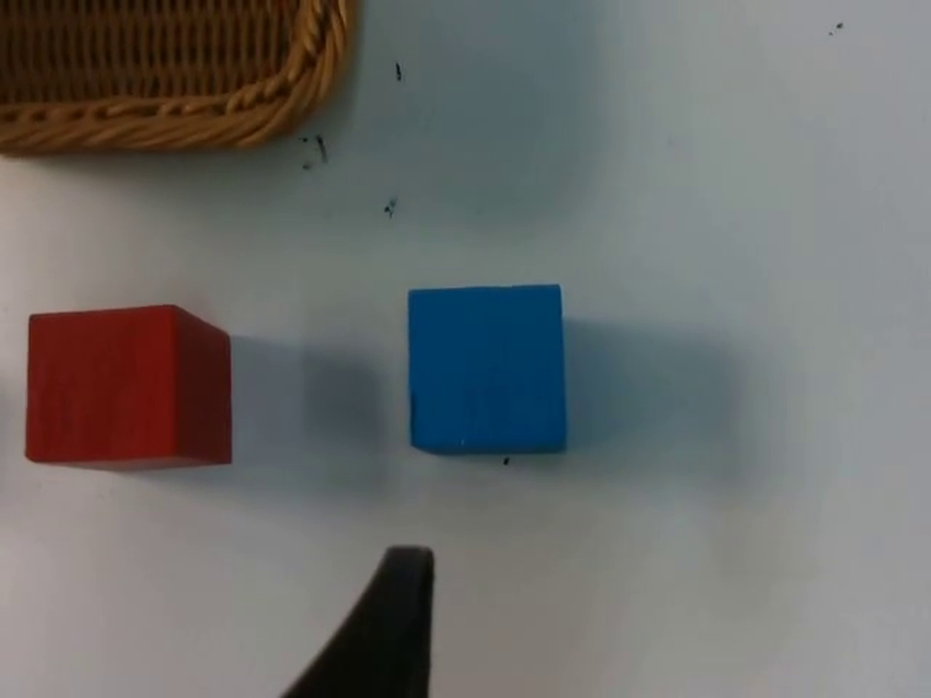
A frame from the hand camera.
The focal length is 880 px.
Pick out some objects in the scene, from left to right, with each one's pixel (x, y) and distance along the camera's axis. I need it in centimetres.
brown wicker basket: [76, 74]; 35.7 cm
red cube: [140, 387]; 28.7 cm
blue cube: [486, 365]; 27.8 cm

